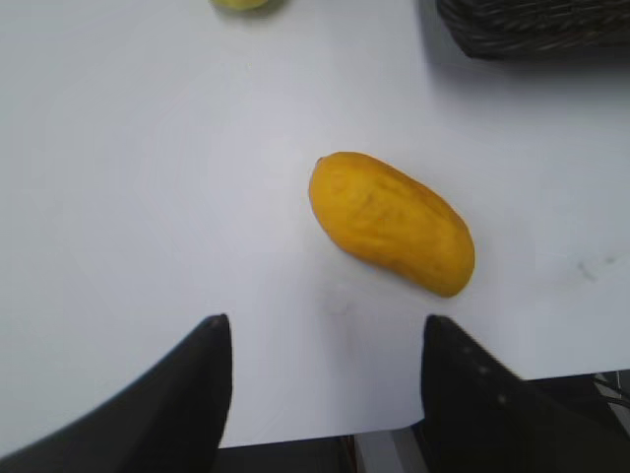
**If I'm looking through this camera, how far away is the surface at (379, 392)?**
about 0.341m

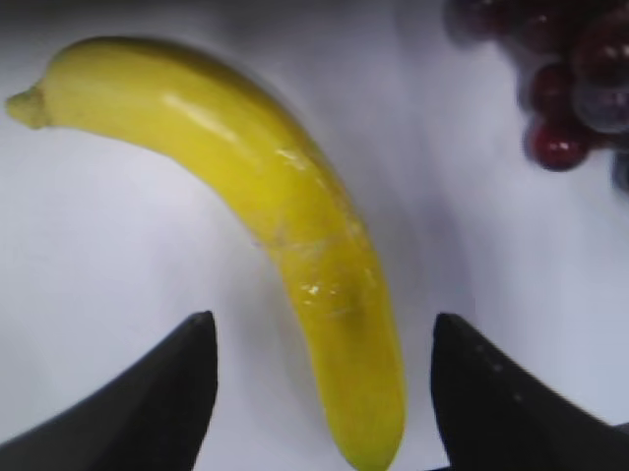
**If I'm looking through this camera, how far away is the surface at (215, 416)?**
about 0.195m

